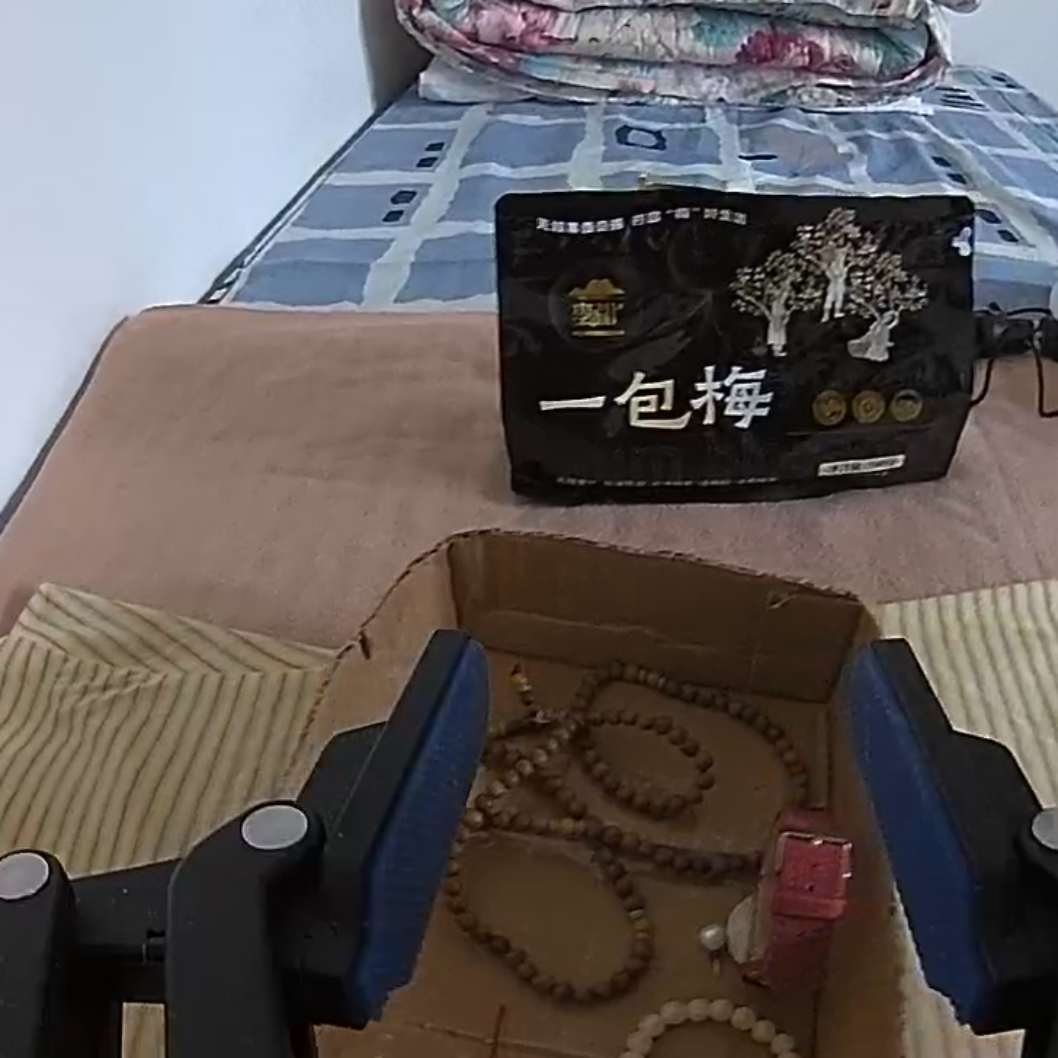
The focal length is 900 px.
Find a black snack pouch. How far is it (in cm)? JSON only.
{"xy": [686, 342], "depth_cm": 42.5}
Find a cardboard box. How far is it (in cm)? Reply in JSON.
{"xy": [718, 630], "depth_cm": 33.3}
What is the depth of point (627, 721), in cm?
32.8
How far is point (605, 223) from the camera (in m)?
0.402
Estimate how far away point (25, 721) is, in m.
0.293
